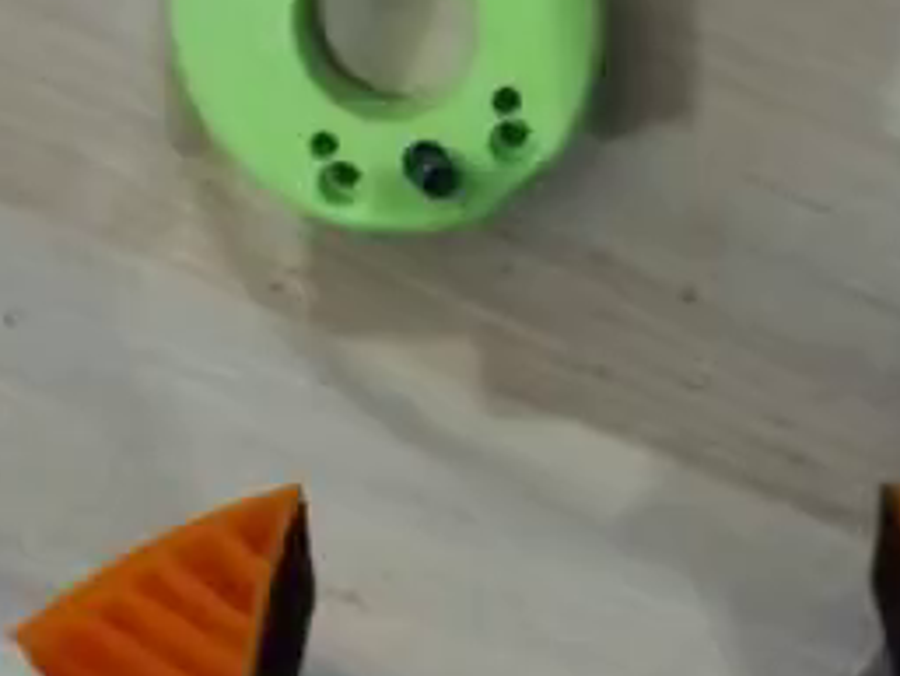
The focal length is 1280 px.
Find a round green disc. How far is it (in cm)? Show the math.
Pixel: (397, 166)
Edges: (176, 42), (600, 42)
Apparent size = 600 − 176 = 424 px
Physical size ≈ 8.7 cm
Depth = focal length × physical size ÷ apparent size = 1280 × 8.7 ÷ 424 = 26.3 cm
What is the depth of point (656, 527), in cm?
34.4
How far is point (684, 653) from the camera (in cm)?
36.5
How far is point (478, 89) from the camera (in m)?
0.267
